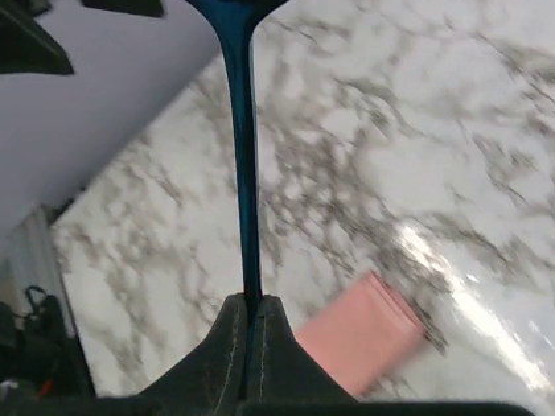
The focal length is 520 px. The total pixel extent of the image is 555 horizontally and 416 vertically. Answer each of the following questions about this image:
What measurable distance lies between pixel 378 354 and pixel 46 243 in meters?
0.61

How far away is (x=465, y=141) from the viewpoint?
0.53 m

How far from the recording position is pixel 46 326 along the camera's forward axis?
2.424 ft

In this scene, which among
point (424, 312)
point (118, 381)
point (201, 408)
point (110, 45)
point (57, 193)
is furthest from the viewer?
point (57, 193)

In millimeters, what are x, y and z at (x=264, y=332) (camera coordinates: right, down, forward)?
(-3, 27, 111)

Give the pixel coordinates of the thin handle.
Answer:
[243, 184]

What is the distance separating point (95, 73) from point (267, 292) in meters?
0.44

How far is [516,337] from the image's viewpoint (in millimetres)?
427

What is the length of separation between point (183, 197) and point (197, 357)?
627 millimetres

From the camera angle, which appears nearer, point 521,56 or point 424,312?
point 424,312

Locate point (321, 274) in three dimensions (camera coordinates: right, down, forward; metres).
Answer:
(0.047, 0.071, 0.550)

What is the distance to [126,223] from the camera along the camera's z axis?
75.3 cm

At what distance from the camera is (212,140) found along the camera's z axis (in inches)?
28.68

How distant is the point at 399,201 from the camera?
0.54m

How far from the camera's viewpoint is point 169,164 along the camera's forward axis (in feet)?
2.48

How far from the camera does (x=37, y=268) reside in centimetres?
82.3

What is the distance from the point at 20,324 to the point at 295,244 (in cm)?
46.5

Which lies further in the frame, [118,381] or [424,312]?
[118,381]
